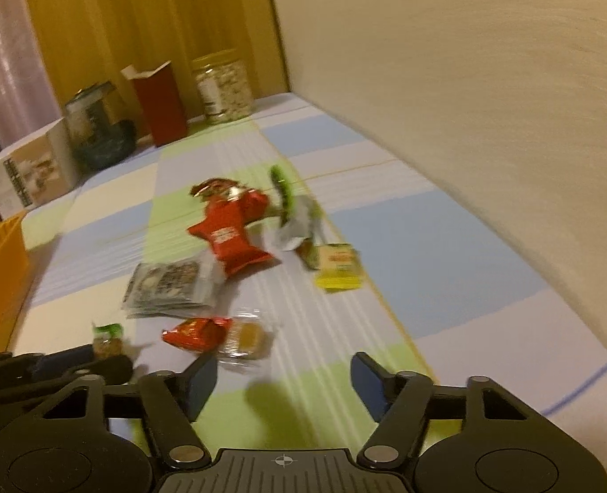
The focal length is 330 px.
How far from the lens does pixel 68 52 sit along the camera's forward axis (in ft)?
1.559

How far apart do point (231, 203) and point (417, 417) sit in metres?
0.247

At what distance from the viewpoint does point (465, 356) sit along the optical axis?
167 mm

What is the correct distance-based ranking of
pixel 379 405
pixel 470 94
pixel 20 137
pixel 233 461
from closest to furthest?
1. pixel 233 461
2. pixel 379 405
3. pixel 470 94
4. pixel 20 137

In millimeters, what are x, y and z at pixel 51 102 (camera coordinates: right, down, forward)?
(-1160, -722, 1119)

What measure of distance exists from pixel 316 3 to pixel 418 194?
1.151ft

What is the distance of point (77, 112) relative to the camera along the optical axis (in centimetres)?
47.4

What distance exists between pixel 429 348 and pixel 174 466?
162 millimetres

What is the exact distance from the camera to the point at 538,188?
0.189 metres

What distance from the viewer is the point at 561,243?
0.179 meters

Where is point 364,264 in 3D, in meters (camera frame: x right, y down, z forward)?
(0.044, 0.013, 0.240)

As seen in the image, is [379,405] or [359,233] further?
[359,233]

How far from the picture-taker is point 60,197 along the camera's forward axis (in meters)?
0.506

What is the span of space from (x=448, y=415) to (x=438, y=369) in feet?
0.315

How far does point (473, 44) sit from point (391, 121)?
17.1 centimetres

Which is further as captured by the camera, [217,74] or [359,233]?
[217,74]

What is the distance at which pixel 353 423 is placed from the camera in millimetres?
149

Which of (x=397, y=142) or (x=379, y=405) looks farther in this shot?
(x=397, y=142)

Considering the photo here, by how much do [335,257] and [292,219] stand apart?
44 millimetres

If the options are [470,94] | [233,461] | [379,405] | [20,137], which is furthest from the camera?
[20,137]

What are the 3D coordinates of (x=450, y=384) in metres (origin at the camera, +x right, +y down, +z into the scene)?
(0.081, 0.072, 0.156)

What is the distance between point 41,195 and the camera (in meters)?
0.485

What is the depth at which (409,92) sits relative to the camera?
30.6 cm
